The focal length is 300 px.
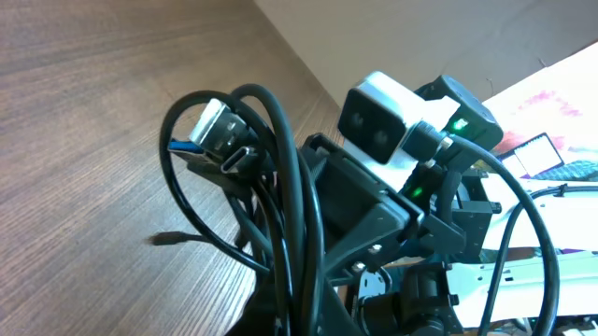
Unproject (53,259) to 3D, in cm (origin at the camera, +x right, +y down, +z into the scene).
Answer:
(-20.2, 7.4, 24.6)

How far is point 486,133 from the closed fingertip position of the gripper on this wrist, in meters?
0.20

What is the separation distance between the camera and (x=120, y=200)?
0.30m

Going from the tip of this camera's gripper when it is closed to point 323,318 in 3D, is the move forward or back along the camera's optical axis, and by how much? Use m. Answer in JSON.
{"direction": "back", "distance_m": 0.035}

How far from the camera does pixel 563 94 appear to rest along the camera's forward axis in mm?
2068

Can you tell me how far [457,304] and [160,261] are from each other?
339mm

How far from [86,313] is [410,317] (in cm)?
35.1

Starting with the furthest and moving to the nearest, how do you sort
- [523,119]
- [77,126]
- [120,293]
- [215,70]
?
[523,119]
[215,70]
[77,126]
[120,293]

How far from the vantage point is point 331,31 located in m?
0.76

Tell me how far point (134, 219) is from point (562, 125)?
280.6 cm

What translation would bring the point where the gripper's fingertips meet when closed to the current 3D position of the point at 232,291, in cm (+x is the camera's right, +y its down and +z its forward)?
(-7.7, 10.9, 25.4)

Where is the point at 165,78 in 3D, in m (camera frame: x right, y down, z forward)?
(-0.189, -0.127, 0.426)

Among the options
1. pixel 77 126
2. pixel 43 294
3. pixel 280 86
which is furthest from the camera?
pixel 280 86

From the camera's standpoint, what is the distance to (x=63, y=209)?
0.27m

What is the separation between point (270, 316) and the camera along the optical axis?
0.06m

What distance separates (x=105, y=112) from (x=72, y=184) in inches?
3.79

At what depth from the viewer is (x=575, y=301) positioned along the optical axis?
1.030 feet

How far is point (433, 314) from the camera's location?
0.37 meters

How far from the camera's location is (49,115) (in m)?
0.29

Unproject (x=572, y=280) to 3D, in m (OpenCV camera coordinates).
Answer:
(0.284, 0.116, 0.312)

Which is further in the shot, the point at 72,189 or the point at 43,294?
the point at 72,189

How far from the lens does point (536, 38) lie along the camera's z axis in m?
0.66

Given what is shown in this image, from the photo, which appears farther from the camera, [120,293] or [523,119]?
[523,119]

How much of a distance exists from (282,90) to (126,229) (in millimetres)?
450

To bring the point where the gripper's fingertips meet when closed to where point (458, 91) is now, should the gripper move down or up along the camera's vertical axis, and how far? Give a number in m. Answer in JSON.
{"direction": "up", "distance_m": 0.092}

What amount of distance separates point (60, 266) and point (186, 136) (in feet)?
0.68

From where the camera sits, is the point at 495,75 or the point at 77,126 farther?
the point at 495,75
